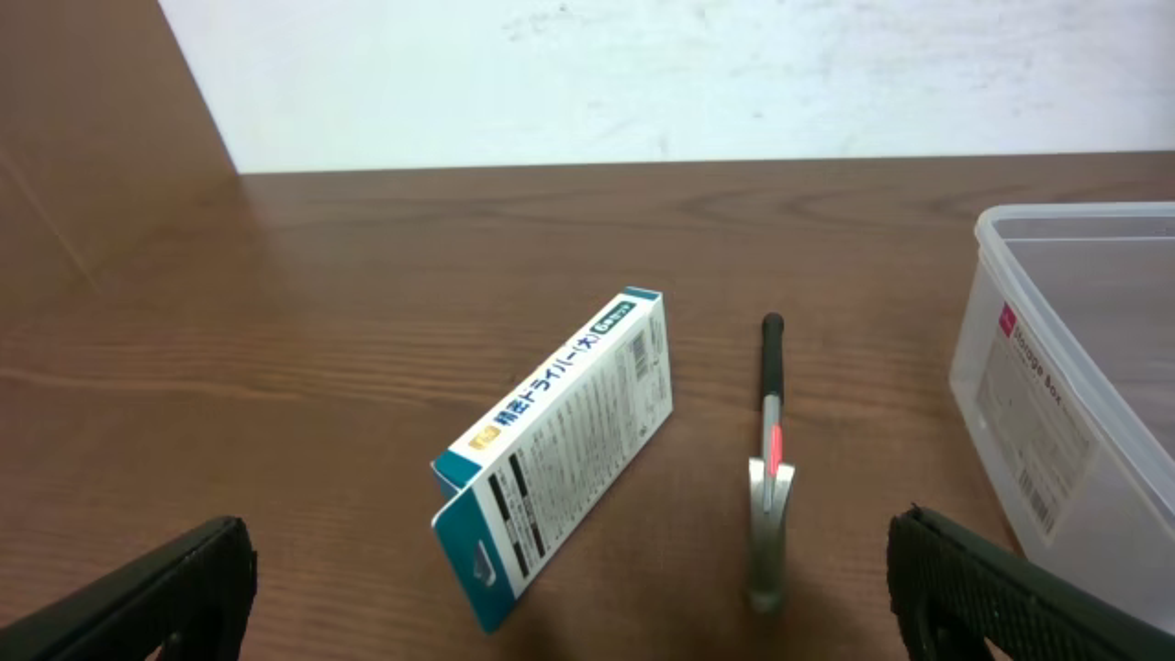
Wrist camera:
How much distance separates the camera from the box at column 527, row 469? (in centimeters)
23.0
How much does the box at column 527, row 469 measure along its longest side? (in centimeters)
14.5
